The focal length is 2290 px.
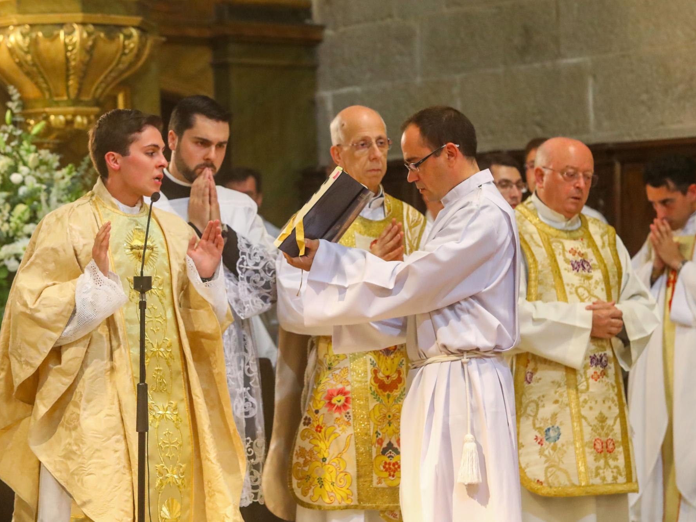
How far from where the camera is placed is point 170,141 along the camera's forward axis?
973 centimetres

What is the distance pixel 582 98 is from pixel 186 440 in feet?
25.6

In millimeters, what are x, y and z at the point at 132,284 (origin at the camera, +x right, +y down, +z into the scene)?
(-744, 80, 7929)

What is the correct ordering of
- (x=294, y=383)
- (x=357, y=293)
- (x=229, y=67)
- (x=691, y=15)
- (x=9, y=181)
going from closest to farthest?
1. (x=357, y=293)
2. (x=294, y=383)
3. (x=9, y=181)
4. (x=691, y=15)
5. (x=229, y=67)

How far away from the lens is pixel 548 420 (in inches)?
383

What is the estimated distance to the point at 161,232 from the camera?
8.21m

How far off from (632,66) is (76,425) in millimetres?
8068

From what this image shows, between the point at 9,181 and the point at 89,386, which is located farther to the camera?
the point at 9,181

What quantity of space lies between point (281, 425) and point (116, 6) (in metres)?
4.56

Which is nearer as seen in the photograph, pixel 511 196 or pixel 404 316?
pixel 404 316

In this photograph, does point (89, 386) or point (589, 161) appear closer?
point (89, 386)

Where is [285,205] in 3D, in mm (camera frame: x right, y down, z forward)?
(-472, -424, 17377)

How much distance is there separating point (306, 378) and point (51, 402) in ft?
6.63

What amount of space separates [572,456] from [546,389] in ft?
1.02

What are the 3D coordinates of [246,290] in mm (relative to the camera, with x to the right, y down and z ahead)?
(-409, 119, 9291)

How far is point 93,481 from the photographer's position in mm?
7453

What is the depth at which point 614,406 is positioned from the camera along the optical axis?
9949mm

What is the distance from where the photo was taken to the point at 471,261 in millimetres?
7510

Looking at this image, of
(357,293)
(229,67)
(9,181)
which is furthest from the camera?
(229,67)

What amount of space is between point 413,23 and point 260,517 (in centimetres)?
672

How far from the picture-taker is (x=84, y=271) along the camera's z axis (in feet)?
24.5

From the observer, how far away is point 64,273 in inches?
301

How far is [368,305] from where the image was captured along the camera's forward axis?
24.8 ft
